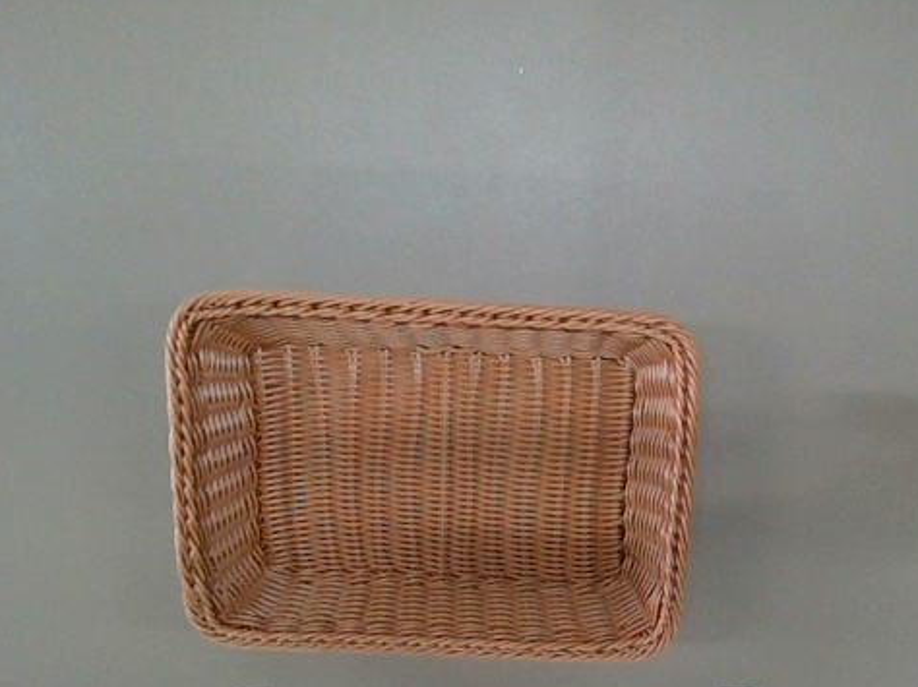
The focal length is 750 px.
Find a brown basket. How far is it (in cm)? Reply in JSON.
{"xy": [430, 475], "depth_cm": 54.6}
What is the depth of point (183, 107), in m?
0.50
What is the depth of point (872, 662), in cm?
58.4
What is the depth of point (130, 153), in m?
0.50
